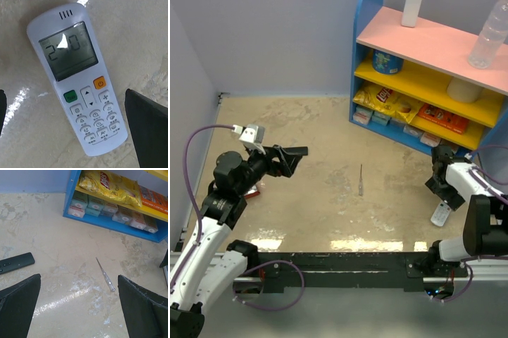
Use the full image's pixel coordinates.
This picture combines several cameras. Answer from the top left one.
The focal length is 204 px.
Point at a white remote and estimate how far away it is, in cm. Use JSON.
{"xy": [76, 77], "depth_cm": 16.1}
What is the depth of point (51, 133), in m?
0.202
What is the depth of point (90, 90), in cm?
16.7
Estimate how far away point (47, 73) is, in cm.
15.6
